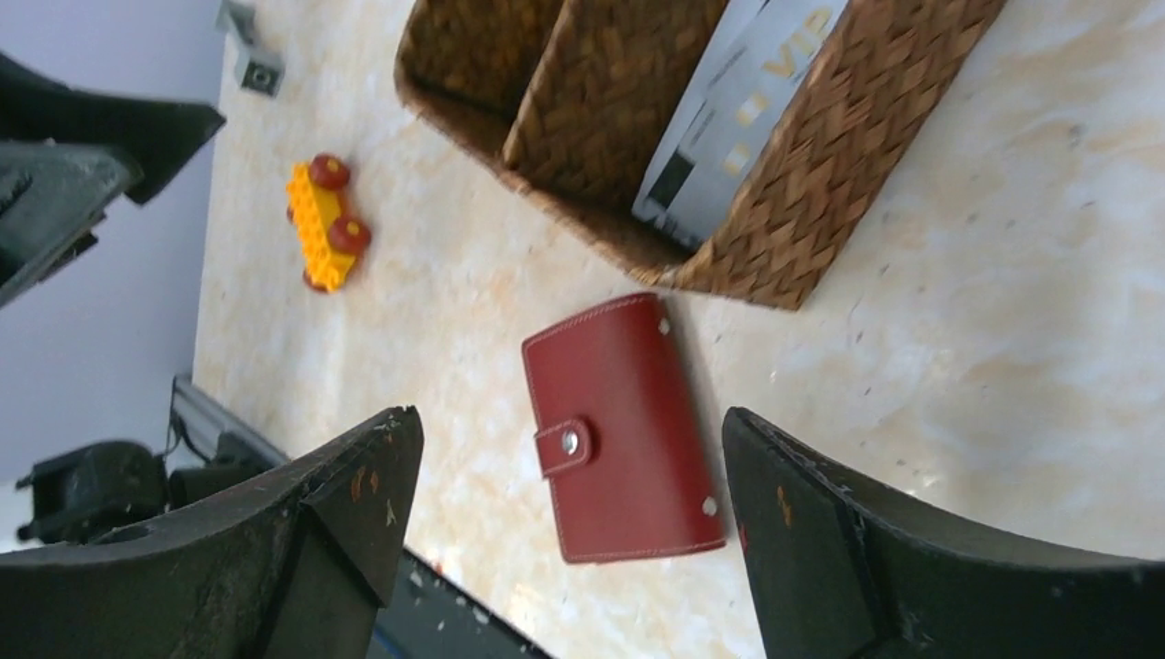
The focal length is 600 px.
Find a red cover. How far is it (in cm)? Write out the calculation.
Position in the image: (620, 453)
Opposite edges: (587, 311), (646, 558)
Apparent size = √((646 - 587)² + (558 - 311)²) = 254 px
Real size ≈ 10.3 cm
Depth = focal length · real size / apparent size = 600 · 10.3 / 254 = 24.3 cm
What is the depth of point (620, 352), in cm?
24.4
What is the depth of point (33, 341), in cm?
64.0
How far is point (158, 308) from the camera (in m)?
0.719
